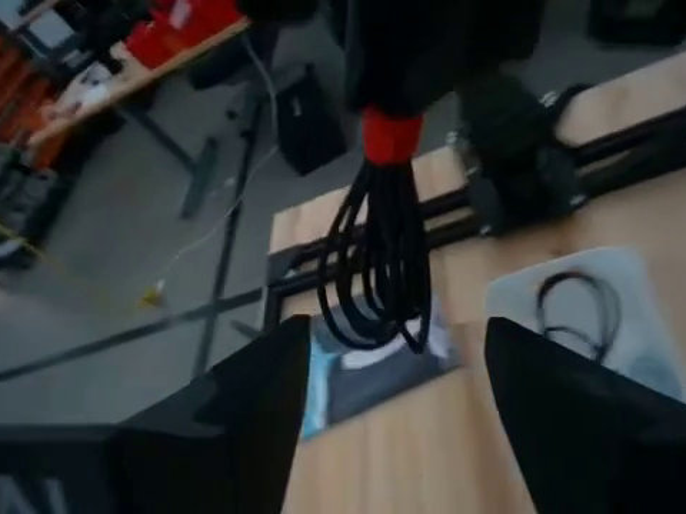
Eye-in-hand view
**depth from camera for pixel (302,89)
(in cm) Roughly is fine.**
Around 232 cm.

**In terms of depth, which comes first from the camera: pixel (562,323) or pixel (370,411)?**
Pixel (562,323).

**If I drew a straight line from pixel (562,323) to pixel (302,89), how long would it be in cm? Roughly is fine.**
Around 214 cm.

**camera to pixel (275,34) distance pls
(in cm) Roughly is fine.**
Around 247 cm.

